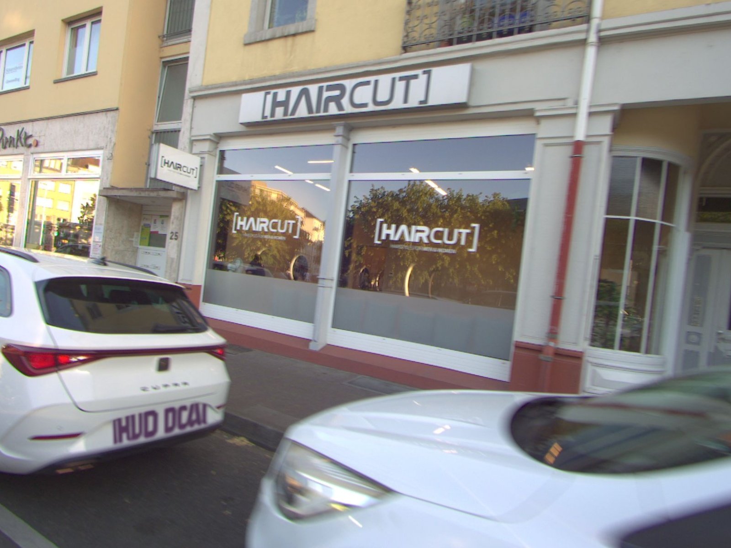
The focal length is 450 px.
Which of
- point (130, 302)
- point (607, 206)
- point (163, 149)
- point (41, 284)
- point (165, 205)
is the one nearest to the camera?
point (41, 284)

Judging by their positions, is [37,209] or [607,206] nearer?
[607,206]

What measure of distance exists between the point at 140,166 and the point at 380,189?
574 centimetres

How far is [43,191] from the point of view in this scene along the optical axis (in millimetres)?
11690

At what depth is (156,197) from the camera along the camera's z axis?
28.6 feet

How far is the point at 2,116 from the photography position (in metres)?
12.2

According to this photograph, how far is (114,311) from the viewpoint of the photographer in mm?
2796

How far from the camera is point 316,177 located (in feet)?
24.4

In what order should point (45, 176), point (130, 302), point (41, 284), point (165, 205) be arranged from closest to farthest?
point (41, 284) < point (130, 302) < point (165, 205) < point (45, 176)

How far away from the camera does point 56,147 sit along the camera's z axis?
10.8 metres

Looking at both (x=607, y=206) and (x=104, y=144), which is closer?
(x=607, y=206)

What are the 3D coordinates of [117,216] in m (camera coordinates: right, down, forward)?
(-5.62, -1.24, 9.89)

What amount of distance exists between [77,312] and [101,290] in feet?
1.29

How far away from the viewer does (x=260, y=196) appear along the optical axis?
10.3m

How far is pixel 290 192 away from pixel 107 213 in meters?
4.21

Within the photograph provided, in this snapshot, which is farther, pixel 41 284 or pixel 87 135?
pixel 87 135

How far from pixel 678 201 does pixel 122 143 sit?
10.4 m

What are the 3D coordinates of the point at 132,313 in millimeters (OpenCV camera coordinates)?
(-1567, 252, 2926)

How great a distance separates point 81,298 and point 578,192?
16.8 feet

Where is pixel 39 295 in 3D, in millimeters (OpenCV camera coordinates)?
(-1954, 121, 2577)

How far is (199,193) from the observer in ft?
27.7

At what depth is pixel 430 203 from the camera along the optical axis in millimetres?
11776

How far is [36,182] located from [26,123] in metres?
1.56
